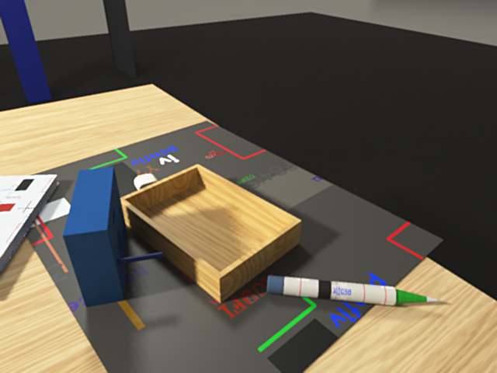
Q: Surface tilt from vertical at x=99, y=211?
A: 90 degrees.
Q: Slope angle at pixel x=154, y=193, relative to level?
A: 90 degrees.
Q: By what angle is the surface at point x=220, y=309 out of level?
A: 0 degrees.
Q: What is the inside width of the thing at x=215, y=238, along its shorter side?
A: 9.7 centimeters.
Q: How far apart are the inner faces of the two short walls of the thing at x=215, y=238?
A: 14.8 centimeters.
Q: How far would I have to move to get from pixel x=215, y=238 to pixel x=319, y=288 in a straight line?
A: 11.8 centimeters.
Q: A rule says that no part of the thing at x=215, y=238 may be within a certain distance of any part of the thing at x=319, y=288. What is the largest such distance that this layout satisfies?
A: 1.5 centimeters.
